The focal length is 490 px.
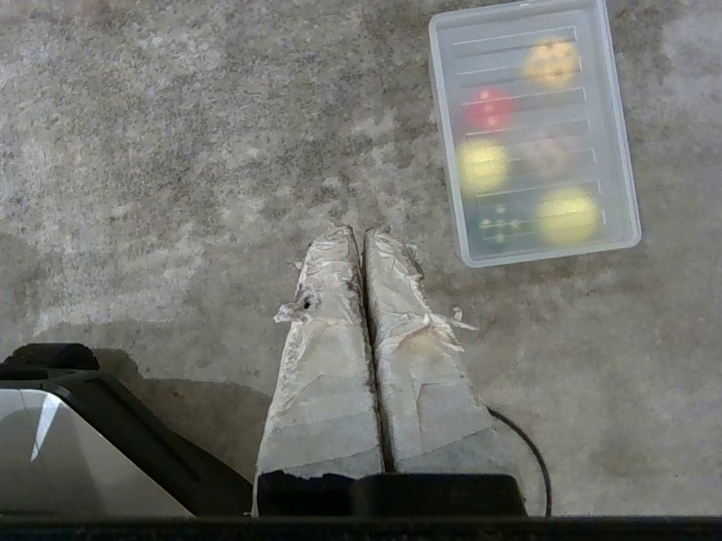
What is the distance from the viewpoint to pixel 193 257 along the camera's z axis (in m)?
0.594

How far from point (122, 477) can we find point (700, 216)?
67.5cm

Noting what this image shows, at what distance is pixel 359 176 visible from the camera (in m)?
0.600

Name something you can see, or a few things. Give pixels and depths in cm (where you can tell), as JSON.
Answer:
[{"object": "brownish die", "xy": [548, 154], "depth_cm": 55.1}, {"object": "red die", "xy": [488, 110], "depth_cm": 54.8}, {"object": "dark green dotted cube", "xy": [499, 223], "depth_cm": 54.7}, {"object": "clear box", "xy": [526, 135]}, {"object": "yellow die", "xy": [550, 64], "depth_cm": 55.1}]

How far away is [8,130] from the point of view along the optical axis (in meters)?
0.590

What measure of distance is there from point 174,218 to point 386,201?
26.4cm

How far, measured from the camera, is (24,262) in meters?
0.588

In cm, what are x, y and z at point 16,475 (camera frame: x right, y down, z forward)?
(-25.7, 15.3, 33.8)

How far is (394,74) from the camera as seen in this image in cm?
60.3

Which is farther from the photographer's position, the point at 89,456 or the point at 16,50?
the point at 16,50

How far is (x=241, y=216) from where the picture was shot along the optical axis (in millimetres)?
596

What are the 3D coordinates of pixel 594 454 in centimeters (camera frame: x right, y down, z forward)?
(27.8, 22.1, 60.5)

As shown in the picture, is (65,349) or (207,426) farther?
(207,426)

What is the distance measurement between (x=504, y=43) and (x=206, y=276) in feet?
1.426

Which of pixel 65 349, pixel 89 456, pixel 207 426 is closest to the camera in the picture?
pixel 89 456

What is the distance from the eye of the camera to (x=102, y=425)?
1.153 ft

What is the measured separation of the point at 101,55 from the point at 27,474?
1.659 feet

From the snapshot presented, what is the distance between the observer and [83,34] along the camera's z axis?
1.950ft
